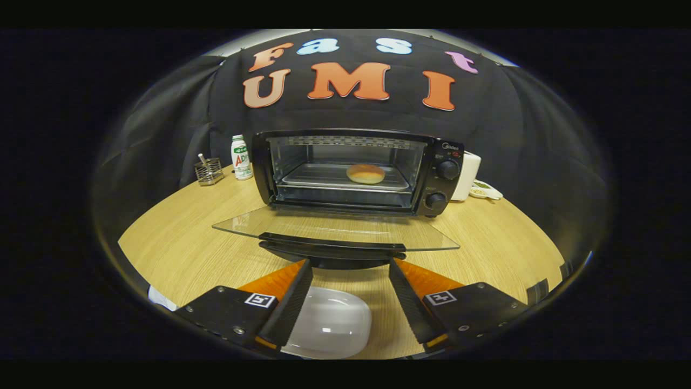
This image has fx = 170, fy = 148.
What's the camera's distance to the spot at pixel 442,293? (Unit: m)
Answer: 0.072 m
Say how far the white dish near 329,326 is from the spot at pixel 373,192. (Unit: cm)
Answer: 25.0 cm
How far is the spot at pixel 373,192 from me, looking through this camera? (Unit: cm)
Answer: 30.8 cm
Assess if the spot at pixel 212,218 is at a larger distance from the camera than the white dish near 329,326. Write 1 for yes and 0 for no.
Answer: 1
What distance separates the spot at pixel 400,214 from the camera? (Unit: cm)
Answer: 30.0 cm
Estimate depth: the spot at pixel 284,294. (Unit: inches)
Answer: 3.3 in
